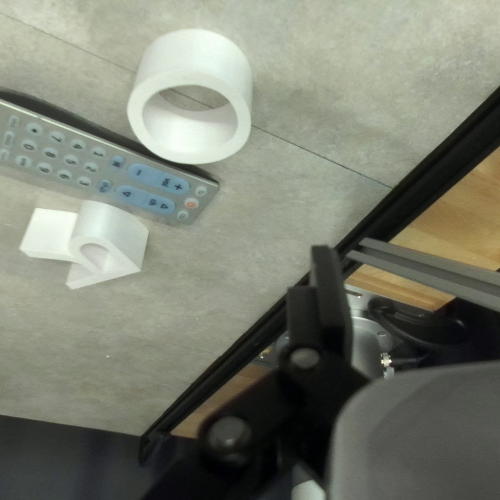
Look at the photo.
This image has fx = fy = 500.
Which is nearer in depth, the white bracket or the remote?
Should be the remote.
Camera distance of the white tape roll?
It's about 25.3 cm away.
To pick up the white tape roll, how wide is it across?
That'd be about 6.2 cm.
